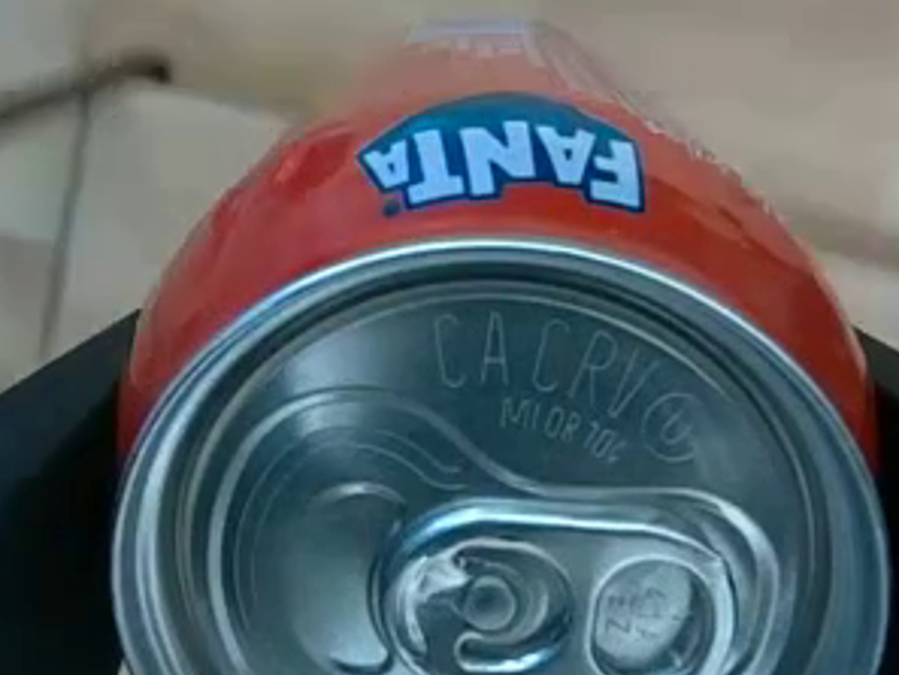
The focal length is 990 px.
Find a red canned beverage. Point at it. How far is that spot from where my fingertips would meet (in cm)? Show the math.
Where the fingertips would meet: at (491, 371), depth ≈ 10.9 cm
Red canned beverage: at (500, 528), depth ≈ 7.3 cm
Forward = object depth - fingertip depth = 7.3 - 10.9 = -3.6 cm
Right of the fingertips ≈ -0.3 cm
Down from the fingertips ≈ 0.5 cm
Total distance = √(forward² + right² + down²) = √((-3.6)² + (-0.3)² + 0.5²) = 3.6 cm
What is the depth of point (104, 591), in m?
0.083
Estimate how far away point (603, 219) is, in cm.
7.2
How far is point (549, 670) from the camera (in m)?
0.075
